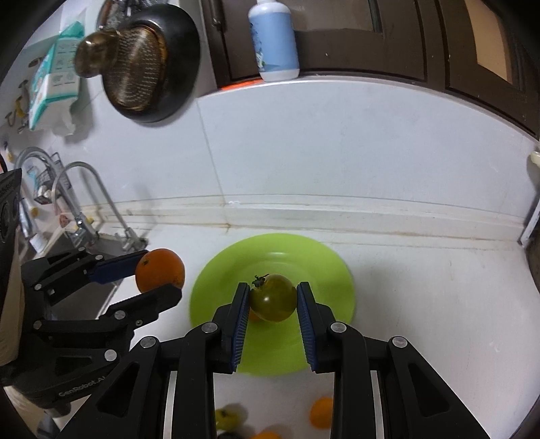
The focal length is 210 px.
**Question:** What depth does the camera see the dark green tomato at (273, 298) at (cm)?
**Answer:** The dark green tomato at (273, 298) sits about 11.0 cm away.

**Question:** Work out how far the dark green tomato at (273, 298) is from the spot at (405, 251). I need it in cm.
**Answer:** Approximately 29.0 cm.

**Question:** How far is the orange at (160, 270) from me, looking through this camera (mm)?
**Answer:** Its depth is about 127 mm.

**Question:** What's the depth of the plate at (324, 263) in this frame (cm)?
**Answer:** The plate at (324, 263) sits about 28.7 cm away.

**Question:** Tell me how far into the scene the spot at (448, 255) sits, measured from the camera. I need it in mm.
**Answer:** The depth is 270 mm.

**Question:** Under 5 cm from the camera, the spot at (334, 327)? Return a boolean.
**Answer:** false

